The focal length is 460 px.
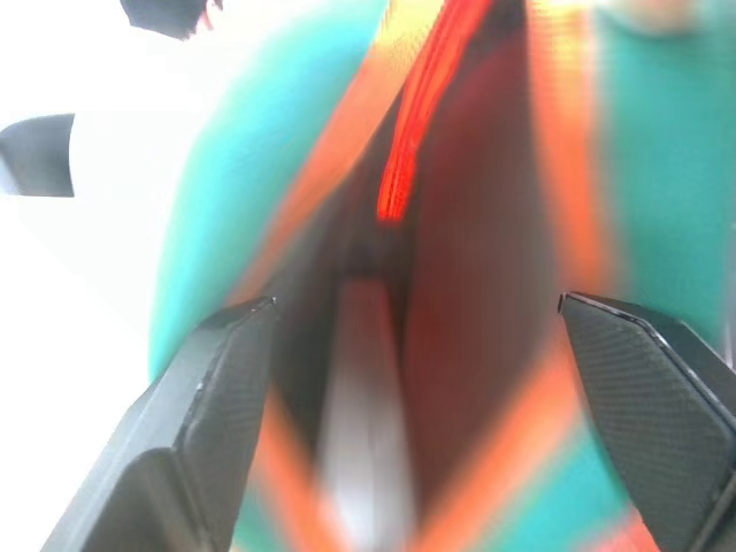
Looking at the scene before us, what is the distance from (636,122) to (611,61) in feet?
0.041

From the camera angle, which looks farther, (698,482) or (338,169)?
(338,169)

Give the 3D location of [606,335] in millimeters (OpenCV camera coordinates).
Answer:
(44, 11, 83)

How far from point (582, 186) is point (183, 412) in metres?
0.085

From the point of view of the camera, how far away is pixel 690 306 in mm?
89

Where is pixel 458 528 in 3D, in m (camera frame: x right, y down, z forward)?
(0.023, 0.064, 0.114)

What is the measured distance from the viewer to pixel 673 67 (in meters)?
0.082

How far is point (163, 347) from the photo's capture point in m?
0.086

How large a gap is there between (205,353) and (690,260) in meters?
0.091

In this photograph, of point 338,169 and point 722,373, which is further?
point 338,169

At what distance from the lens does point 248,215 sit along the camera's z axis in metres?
0.090

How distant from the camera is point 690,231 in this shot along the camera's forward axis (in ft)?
0.282

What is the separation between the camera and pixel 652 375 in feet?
0.234

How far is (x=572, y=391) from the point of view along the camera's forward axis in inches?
4.00

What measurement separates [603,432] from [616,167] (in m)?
0.052

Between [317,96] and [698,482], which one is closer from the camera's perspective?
[698,482]

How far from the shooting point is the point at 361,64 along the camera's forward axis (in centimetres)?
9.3

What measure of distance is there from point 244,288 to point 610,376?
72mm

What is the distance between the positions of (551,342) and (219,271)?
75 mm

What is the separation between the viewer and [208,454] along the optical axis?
6.4 cm

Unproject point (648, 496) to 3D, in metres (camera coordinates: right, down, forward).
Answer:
(0.047, 0.036, 0.075)
